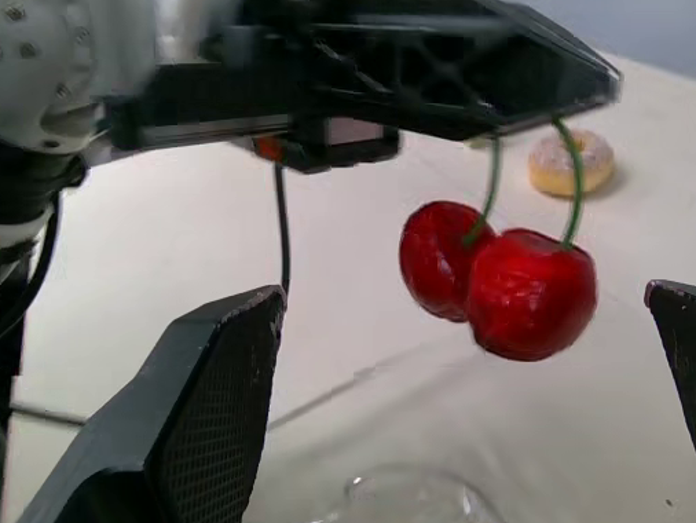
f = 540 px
Q: Considering the location of the glossy red cherry at [531, 304], what displacement along the camera's left/right, up/down and forward/back would the green stem at [476, 230] need to reach it?
A: right: 7 mm, down: 15 mm, back: 29 mm
Q: Does the glossy red cherry come in narrower than 40 mm? Write 1 for yes and 0 for no.
A: 1
